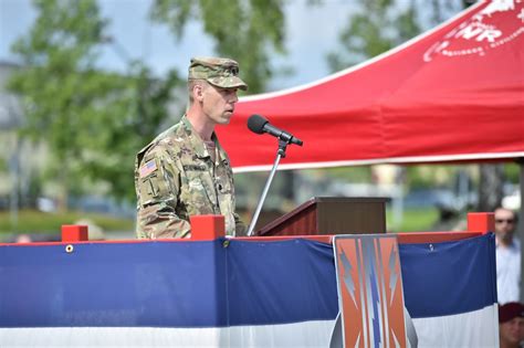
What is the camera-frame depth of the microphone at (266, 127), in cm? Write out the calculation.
Opposite edges: (247, 118), (302, 145)
Real size parallel to the image plane ≈ 28.3 cm
Size in the image = sqrt((302 - 247)^2 + (145 - 118)^2) = 61 px
Focal length ≈ 2390 px
Distance = focal length * real size / size in the image = 2390 * 28.3 / 61 = 1108.8 cm
